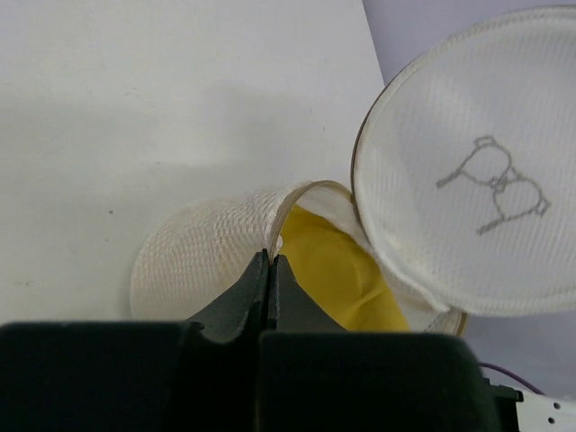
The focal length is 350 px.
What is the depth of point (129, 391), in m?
0.03
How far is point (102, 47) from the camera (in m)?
0.31
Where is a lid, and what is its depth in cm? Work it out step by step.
Pixel: (464, 161)
Opposite edges: (464, 31), (464, 310)
Size in the image = 310 - 31 = 279 px
Real size ≈ 14.8 cm
Distance from the camera = focal length × real size / size in the image = 350 × 14.8 / 279 = 18.6 cm
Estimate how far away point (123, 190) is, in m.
0.29
